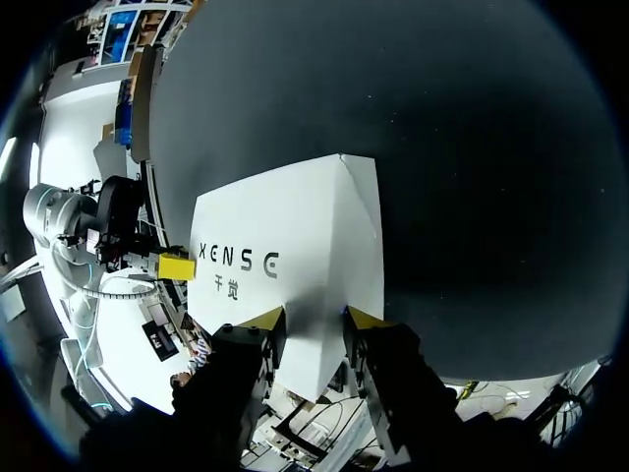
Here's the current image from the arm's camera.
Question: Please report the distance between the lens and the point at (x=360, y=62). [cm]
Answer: 10.7 centimetres, roughly.

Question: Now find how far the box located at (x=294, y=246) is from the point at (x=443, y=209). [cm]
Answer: It comes to 9.2 centimetres.

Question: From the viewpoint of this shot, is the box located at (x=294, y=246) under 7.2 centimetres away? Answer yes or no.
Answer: No

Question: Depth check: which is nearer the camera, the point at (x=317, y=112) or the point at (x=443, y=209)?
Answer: The point at (x=443, y=209), I think.

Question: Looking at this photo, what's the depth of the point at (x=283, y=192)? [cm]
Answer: About 12.1 centimetres from the camera.

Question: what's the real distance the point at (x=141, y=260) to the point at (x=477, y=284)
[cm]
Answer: approx 29.2 centimetres

